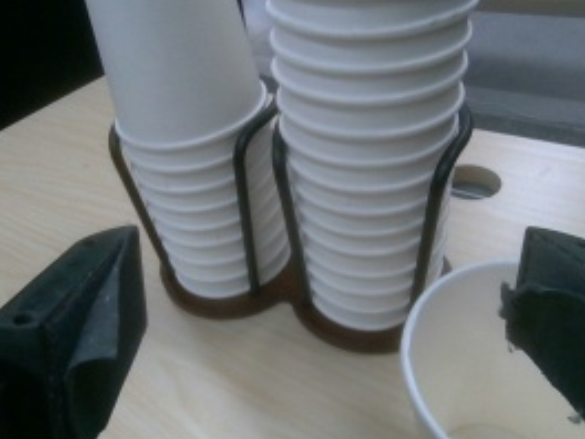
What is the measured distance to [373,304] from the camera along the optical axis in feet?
0.879

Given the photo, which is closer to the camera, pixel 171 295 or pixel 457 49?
pixel 457 49

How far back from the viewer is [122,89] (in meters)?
0.233

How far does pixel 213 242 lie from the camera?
28.4cm

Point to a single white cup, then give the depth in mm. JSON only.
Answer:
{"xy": [479, 417], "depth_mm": 245}

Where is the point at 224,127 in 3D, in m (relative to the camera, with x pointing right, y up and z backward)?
(-0.035, 0.047, -0.248)

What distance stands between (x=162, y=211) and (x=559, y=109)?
5.174 ft

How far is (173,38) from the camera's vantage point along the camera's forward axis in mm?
221

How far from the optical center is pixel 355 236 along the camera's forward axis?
0.772ft

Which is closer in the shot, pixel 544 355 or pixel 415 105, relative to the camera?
pixel 544 355

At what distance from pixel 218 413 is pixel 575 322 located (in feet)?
0.754

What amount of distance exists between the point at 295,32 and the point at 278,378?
0.191 metres

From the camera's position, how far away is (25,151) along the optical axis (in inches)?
21.27

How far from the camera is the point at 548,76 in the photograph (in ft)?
5.508

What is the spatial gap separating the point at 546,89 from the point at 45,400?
6.036ft

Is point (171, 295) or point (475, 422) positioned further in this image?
point (171, 295)

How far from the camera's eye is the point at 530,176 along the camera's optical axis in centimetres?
39.8

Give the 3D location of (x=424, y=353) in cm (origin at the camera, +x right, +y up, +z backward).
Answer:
(5.1, -5.2, -18.8)
